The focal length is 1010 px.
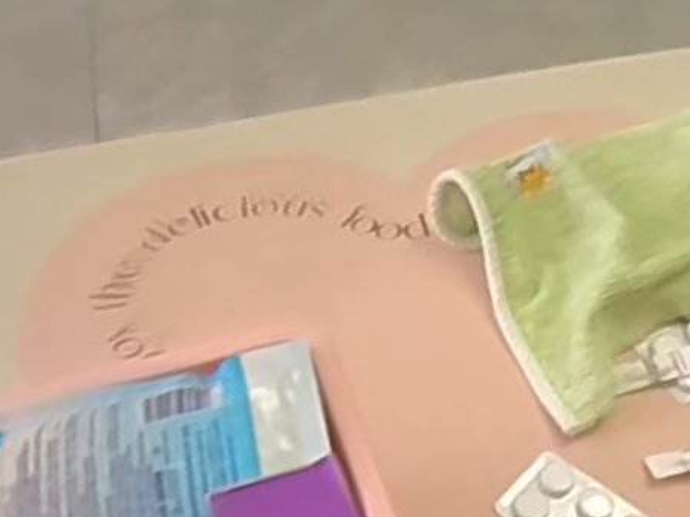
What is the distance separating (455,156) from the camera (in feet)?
2.191

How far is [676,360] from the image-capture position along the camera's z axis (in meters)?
0.524

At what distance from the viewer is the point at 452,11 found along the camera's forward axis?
162.6 cm

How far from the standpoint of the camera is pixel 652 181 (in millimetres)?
615

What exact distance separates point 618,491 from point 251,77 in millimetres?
1128

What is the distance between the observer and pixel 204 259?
59.9 cm

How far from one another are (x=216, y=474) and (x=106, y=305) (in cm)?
24.5

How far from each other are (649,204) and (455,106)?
0.165 metres

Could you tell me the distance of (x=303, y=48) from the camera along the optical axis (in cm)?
155.3

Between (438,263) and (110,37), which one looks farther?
(110,37)

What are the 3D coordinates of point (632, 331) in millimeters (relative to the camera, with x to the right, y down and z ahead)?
(155, 39, 535)

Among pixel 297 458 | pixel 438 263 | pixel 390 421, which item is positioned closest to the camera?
pixel 297 458

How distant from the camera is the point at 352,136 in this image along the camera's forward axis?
67.5cm

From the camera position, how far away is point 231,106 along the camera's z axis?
147.0 centimetres

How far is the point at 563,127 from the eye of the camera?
70.1 centimetres

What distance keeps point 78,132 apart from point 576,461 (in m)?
0.919

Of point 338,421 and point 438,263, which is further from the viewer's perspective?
point 438,263

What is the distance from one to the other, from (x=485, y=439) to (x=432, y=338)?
0.240 ft

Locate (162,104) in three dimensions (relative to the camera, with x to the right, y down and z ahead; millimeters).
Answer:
(-244, -206, 1383)

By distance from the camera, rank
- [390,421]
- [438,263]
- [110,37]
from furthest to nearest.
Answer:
[110,37]
[438,263]
[390,421]

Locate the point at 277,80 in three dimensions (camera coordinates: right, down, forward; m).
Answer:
(-0.099, -0.265, 1.527)

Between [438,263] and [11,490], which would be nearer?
[11,490]

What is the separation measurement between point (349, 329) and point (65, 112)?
2.745 feet
